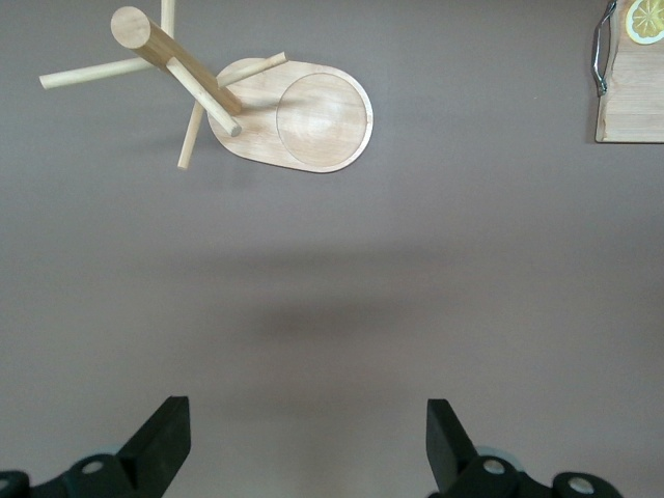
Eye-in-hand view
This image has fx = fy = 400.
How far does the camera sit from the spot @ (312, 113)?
roughly 52.7 centimeters

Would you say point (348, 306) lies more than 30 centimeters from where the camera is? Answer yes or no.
yes

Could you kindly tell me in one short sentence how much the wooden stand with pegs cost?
I can't tell its price from the photo.

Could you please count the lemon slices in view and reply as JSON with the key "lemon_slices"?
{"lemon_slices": 1}

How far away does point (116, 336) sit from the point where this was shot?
roughly 58.0 centimeters

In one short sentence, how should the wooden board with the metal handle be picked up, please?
Grip its metal handle firmly and keep the board level so nothing slides off.

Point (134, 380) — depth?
roughly 59.4 centimeters

